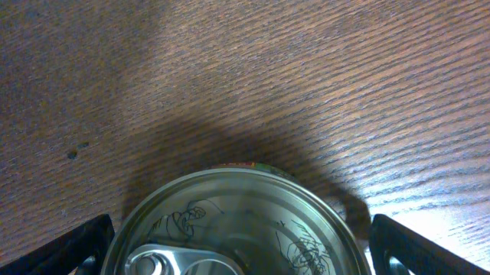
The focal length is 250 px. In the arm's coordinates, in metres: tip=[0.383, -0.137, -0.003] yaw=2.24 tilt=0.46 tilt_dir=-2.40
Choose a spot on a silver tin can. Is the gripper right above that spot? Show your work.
Silver tin can: at (235, 209)
Going straight down, the gripper lands at: (242, 227)
Error right in the picture: about -0.001 m
Error up in the picture: about 0.013 m
Picture right, in the arm's axes = (cos(yaw), sin(yaw)) = (cos(2.24), sin(2.24)) = (-0.620, 0.784)
Picture up, in the arm's axes = (-sin(yaw), cos(yaw)) = (-0.784, -0.620)
Move = error right * picture right + error up * picture up = -0.001 * (-0.620, 0.784) + 0.013 * (-0.784, -0.620) = (-0.010, -0.009) m
Target = tip + move = (0.383, -0.137) + (-0.010, -0.009) = (0.373, -0.146) m
Distance to move = sqrt((-0.010)^2 + (-0.009)^2) = 0.013 m
Lined up (within 0.02 m)? 0.013 < 0.02, so yes
